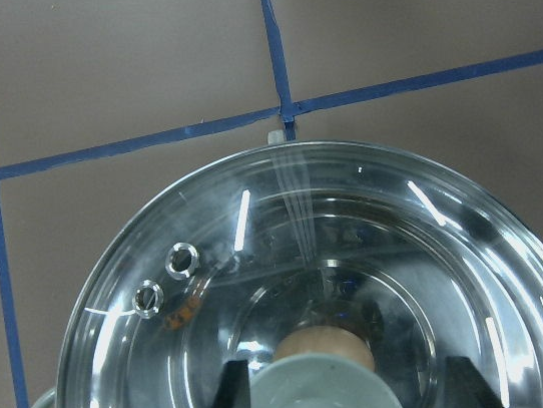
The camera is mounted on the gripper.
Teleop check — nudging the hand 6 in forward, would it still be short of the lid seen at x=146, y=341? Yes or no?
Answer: No
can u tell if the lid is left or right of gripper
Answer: Left
